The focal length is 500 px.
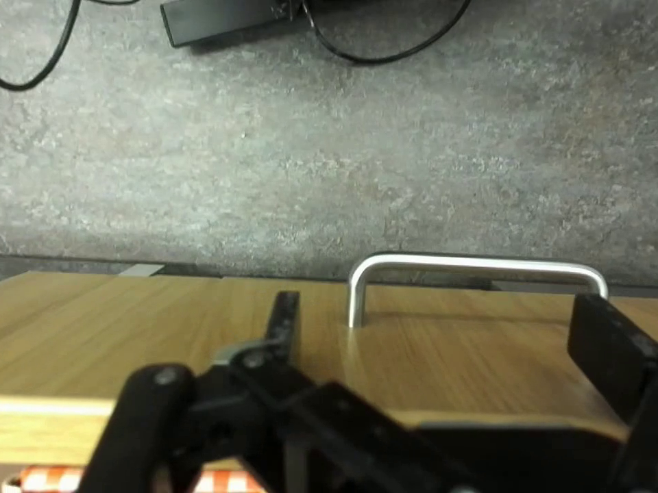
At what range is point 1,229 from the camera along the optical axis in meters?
0.975

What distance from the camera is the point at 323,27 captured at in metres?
0.895

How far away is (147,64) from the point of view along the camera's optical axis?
0.918 meters

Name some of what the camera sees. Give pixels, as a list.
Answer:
- metal handle [477, 263]

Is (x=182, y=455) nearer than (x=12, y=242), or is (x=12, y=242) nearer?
(x=182, y=455)

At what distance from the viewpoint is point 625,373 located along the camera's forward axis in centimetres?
12.9

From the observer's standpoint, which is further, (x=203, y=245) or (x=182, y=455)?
(x=203, y=245)

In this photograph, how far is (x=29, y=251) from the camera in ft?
3.213

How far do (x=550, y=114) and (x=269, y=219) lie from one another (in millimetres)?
556

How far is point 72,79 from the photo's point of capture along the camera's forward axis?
0.929 m

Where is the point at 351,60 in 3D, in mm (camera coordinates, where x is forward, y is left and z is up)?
(910, -42, 337)

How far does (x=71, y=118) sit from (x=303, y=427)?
3.312ft

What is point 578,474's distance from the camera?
0.084m

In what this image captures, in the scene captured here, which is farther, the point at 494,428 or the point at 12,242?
the point at 12,242

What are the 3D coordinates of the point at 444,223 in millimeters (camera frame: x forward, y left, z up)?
(952, -219, 44)

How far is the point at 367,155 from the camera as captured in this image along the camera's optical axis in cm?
93.5

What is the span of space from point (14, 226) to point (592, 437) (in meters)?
1.099

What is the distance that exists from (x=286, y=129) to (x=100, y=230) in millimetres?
407
